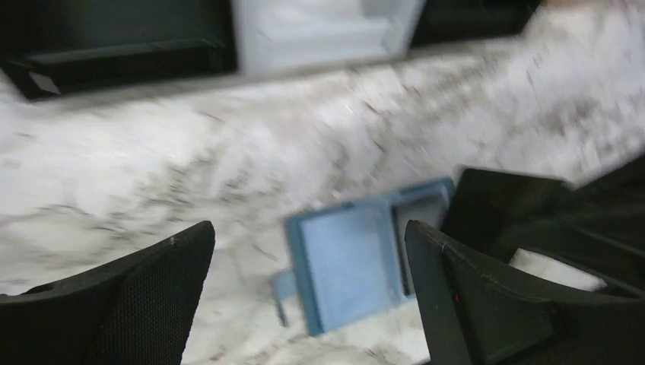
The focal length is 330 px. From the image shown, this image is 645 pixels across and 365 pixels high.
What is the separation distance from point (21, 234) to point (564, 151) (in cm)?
47.7

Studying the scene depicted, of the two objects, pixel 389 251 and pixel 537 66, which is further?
pixel 537 66

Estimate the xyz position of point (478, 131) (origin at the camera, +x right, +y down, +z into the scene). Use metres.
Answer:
(0.146, -0.053, 0.313)

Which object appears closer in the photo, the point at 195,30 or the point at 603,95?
the point at 195,30

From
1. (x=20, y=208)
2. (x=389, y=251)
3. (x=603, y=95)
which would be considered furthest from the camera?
(x=603, y=95)

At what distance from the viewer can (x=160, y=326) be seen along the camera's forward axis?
0.099m

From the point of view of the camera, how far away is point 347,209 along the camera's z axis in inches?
10.62

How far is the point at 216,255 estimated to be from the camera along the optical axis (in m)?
0.245

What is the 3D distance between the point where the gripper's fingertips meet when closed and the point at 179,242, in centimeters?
5.6

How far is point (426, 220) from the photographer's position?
11.43 inches

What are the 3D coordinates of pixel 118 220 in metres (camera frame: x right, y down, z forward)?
(-0.141, 0.023, 0.223)

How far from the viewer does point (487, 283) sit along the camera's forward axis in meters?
0.078

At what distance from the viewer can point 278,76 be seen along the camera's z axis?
0.250m

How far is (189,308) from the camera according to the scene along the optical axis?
0.393ft

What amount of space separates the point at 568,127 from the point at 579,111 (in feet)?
0.077

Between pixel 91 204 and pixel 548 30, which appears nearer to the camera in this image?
pixel 91 204

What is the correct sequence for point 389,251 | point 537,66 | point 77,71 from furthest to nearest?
point 537,66
point 389,251
point 77,71

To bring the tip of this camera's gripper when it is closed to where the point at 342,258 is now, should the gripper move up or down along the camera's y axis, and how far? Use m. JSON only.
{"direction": "down", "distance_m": 0.040}

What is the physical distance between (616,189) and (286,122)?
0.203 m

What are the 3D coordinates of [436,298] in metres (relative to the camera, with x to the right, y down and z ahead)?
(0.038, 0.038, 0.111)

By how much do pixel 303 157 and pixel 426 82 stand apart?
0.130m

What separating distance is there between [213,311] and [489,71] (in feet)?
1.057

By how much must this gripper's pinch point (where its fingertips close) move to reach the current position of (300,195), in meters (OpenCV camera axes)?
(-0.013, -0.011, 0.113)

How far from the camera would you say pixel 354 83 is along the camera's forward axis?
0.270 metres

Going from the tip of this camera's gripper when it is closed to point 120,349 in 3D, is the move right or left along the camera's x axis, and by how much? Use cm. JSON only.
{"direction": "left", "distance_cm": 4.3}

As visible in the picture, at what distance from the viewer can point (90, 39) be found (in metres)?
0.207

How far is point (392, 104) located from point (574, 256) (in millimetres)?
170
